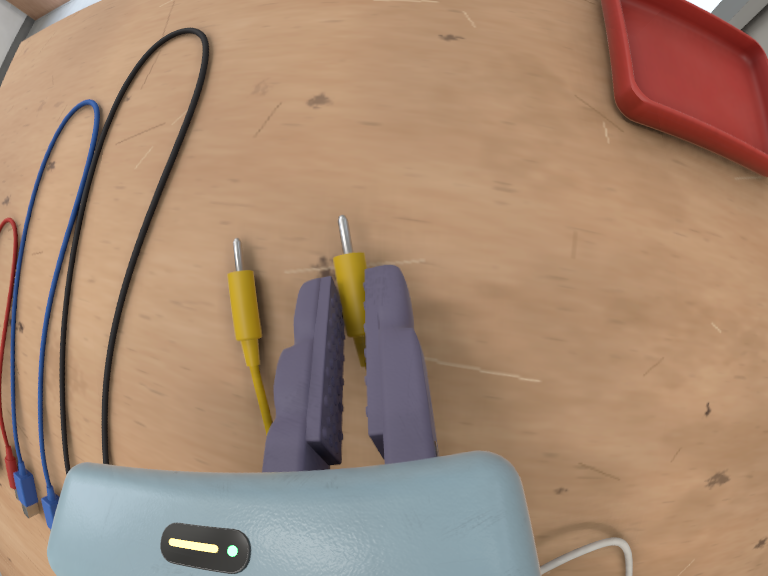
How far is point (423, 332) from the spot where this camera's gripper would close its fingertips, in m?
0.029

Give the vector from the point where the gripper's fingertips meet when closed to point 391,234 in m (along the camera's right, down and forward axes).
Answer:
(0.008, -0.020, 0.018)

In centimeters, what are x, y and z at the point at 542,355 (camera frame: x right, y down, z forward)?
(5.9, 2.5, 12.8)

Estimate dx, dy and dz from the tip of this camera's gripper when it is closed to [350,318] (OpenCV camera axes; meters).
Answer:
(-0.005, 0.010, -0.004)

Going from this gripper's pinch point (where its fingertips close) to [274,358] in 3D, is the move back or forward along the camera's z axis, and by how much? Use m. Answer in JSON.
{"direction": "forward", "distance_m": 0.021}

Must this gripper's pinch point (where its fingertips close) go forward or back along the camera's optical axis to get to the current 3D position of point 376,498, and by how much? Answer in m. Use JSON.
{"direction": "back", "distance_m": 0.069}

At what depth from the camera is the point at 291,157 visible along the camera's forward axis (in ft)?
0.466

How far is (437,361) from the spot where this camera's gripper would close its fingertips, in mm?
39

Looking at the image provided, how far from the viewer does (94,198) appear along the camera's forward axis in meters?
0.155

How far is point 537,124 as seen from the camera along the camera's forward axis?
13.2cm

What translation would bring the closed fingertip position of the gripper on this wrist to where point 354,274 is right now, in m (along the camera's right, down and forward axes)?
(-0.004, -0.004, -0.004)

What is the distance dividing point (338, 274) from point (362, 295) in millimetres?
10

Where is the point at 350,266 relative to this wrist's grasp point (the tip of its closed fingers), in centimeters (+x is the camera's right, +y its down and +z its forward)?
(-0.5, -0.7, -0.4)

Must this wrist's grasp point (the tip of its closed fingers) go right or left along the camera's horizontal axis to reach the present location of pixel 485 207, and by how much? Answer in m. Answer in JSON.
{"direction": "right", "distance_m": 0.043}

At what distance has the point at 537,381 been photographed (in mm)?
128

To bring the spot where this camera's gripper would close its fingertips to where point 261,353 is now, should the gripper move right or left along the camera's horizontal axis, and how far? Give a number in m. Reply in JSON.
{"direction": "left", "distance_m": 0.043}

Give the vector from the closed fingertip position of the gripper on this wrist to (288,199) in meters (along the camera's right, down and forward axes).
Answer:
(-0.033, -0.035, 0.023)

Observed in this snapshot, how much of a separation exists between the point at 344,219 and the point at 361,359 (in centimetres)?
4.5

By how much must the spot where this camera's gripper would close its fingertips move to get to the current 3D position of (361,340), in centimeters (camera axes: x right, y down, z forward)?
(-0.2, 1.7, -0.3)
